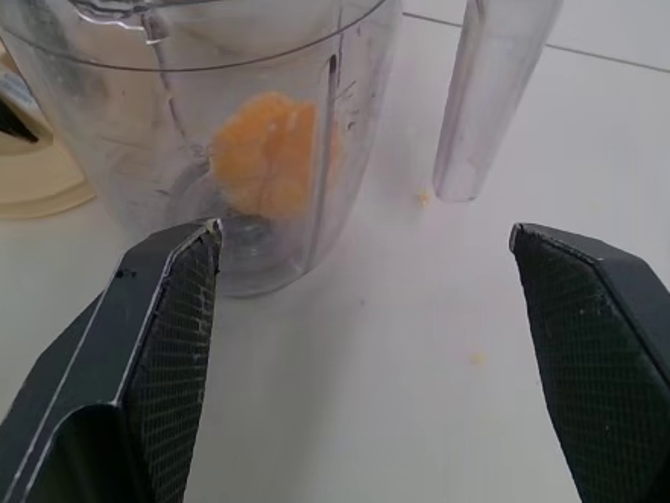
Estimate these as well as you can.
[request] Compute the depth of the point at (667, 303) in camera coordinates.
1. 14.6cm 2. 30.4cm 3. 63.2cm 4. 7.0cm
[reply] 4. 7.0cm
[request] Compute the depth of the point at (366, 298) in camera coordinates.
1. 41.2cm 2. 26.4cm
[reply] 2. 26.4cm
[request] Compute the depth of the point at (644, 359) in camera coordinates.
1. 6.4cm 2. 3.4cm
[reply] 1. 6.4cm
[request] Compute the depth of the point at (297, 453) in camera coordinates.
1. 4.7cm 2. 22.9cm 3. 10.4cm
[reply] 2. 22.9cm
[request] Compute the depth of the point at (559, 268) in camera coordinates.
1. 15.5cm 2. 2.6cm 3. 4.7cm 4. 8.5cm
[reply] 4. 8.5cm
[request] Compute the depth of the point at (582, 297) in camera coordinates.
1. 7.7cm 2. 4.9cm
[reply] 1. 7.7cm
